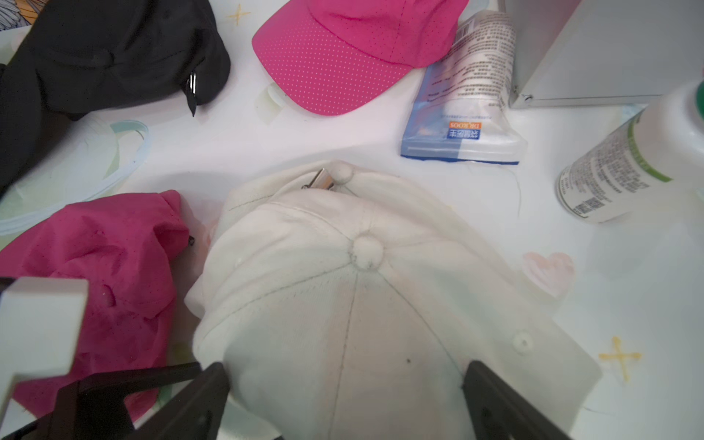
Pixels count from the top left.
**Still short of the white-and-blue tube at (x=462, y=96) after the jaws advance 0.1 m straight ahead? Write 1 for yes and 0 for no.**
1

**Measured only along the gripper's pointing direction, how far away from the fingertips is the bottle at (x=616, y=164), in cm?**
About 8.7 cm

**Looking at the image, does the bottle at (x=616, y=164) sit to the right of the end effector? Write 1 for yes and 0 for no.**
1

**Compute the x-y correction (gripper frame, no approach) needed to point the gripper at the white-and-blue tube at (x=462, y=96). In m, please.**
Right by 0.094 m, up by 0.089 m

